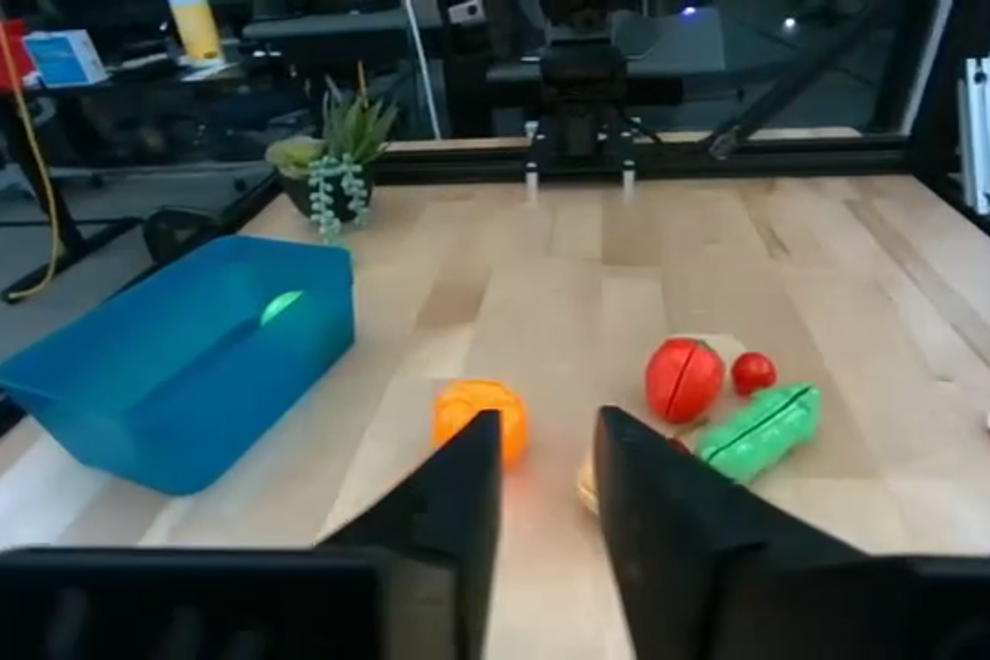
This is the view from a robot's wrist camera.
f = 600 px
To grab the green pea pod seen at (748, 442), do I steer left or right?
Easy: right.

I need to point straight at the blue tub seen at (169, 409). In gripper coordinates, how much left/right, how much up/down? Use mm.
It's 171 millimetres to the left and 78 millimetres down.

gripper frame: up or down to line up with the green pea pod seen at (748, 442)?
Shift down.

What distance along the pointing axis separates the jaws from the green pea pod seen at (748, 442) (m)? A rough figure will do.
Roughly 0.16 metres ahead of the tips.

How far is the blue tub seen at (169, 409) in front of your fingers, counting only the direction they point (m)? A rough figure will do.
0.16 metres.

